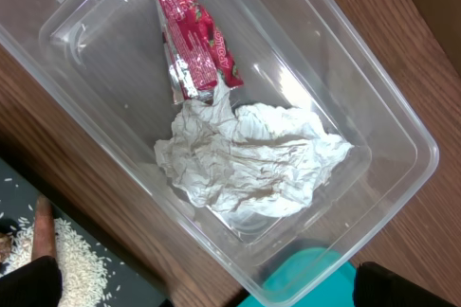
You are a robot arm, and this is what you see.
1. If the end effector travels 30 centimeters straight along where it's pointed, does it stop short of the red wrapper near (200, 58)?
Nope
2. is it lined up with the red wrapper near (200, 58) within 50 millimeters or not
Yep
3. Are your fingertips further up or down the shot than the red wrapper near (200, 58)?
Down
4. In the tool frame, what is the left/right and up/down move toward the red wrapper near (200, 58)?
Left: 0.8 centimeters / up: 3.8 centimeters
